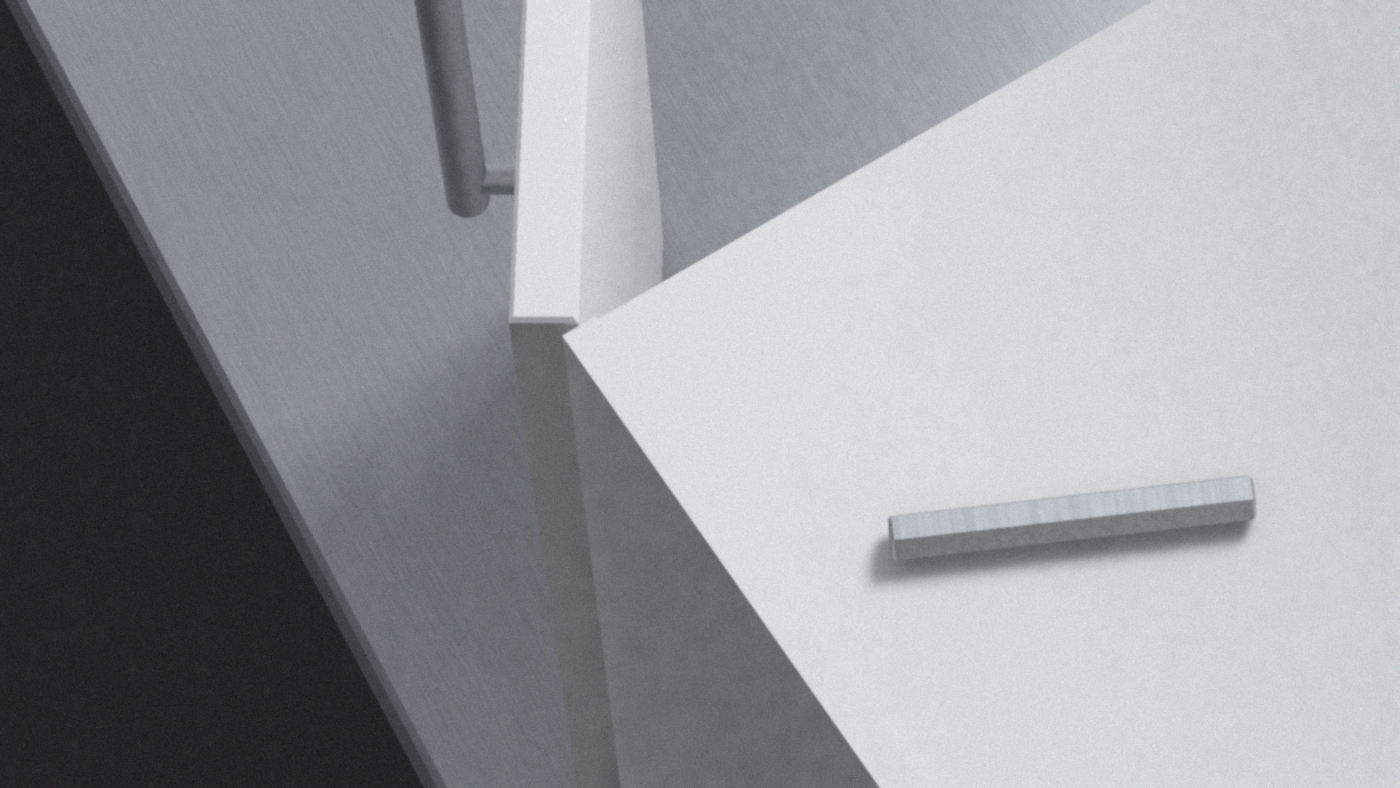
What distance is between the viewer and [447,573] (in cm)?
143.3

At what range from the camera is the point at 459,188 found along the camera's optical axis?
1.378 metres

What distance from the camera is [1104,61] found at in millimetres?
1158

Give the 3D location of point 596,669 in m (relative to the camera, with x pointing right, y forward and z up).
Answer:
(-0.024, 1.290, -0.063)

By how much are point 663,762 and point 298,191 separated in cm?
26.7

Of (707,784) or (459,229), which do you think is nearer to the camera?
(707,784)

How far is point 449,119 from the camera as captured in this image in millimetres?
1348

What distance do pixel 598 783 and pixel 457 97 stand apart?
16.6cm

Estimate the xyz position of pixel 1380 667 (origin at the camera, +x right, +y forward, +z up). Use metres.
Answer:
(0.131, 1.095, -0.053)

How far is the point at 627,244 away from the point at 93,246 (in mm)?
908

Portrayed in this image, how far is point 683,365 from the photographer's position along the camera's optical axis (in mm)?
1130

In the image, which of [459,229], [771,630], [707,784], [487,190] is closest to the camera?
[771,630]

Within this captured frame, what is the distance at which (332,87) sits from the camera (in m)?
1.498

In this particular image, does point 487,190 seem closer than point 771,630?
No

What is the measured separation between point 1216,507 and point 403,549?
37.7 cm

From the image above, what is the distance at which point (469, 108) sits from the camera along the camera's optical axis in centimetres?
134.7

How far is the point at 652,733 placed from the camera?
1.270 metres

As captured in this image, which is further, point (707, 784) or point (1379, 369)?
point (707, 784)

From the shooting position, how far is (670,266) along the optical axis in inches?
57.90

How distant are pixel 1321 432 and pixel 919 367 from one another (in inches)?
3.17

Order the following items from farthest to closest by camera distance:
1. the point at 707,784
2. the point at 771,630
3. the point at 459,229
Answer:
the point at 459,229 → the point at 707,784 → the point at 771,630

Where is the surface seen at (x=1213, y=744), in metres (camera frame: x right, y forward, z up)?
(0.099, 1.089, -0.067)

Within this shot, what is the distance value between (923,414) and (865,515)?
0.98 inches
